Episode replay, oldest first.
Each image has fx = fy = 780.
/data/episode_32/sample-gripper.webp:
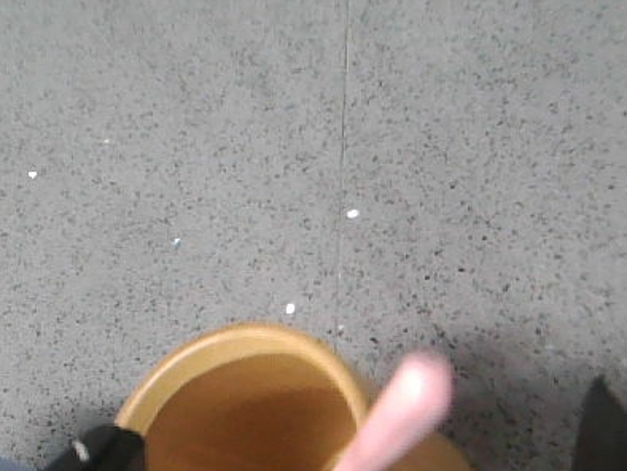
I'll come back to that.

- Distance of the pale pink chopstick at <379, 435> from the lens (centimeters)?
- 13.4 cm
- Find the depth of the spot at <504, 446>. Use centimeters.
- 30.4 cm
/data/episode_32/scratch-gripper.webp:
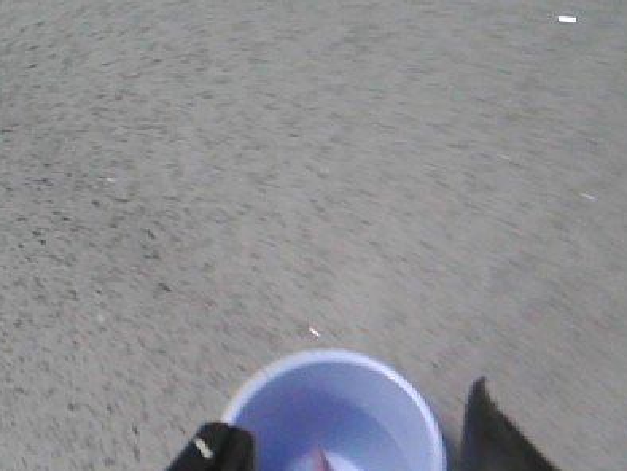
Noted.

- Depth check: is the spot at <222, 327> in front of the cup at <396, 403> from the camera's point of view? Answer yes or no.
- No
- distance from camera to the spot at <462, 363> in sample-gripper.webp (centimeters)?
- 32.6 cm
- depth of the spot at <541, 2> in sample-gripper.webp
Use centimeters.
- 38.6 cm
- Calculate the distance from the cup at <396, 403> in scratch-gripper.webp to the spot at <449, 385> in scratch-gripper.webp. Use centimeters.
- 10.9 cm
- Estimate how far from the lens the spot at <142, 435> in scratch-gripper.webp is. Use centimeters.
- 37.2 cm
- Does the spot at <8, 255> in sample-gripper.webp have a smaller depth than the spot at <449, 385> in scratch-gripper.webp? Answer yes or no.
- No
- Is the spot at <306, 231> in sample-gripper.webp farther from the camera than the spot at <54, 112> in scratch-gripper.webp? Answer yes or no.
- No
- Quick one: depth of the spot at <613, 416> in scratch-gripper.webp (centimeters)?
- 38.1 cm
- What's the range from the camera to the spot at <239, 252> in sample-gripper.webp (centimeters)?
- 40.0 cm
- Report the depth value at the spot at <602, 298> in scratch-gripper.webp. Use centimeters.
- 41.0 cm
